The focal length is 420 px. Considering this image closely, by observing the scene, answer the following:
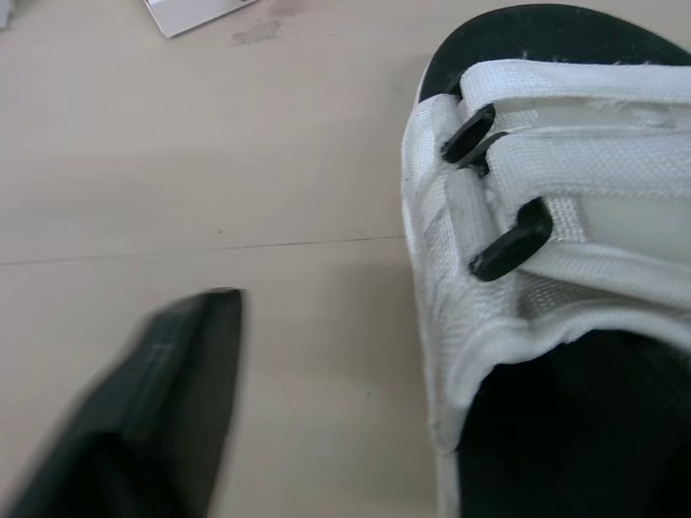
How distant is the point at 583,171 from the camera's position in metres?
0.076

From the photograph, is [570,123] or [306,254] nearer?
[570,123]

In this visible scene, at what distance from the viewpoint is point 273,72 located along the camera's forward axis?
179 millimetres

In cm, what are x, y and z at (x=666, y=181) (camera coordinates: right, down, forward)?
(5.6, -1.4, 7.4)

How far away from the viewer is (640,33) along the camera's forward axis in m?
0.120

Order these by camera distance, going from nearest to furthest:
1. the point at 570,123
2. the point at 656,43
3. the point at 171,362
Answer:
the point at 171,362 < the point at 570,123 < the point at 656,43

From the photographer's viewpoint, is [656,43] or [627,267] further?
[656,43]

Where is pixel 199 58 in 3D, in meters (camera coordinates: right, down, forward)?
(-0.071, -0.096, 0.197)

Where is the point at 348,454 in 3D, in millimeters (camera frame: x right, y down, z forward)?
(0, 39, 85)

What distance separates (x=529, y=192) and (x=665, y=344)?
0.105 feet

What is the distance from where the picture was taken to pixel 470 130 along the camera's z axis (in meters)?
0.089

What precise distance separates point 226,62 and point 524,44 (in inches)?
5.22

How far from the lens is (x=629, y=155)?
78 millimetres

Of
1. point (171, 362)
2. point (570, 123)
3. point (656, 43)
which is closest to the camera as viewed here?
point (171, 362)

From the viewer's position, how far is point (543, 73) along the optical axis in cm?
9.1

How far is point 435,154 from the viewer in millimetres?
95

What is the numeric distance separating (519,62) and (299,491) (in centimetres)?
10.2

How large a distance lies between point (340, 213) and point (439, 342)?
0.219 ft

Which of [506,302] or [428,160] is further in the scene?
[428,160]

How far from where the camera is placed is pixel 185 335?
67 millimetres

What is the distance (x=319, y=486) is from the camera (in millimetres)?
80

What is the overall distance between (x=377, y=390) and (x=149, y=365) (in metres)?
0.052

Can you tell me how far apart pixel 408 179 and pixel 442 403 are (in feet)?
0.177
